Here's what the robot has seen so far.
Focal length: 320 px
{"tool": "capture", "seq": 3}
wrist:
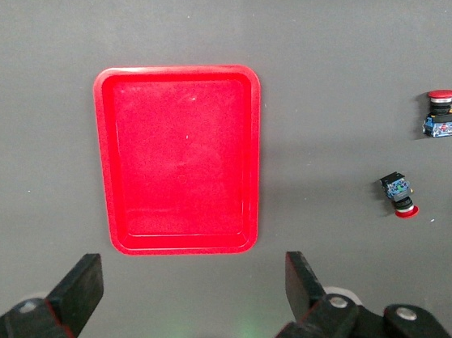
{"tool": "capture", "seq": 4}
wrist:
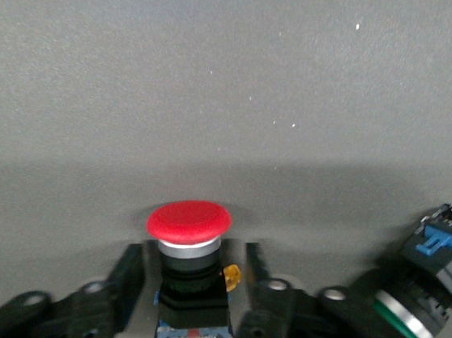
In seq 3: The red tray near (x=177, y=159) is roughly 27.0 cm across.
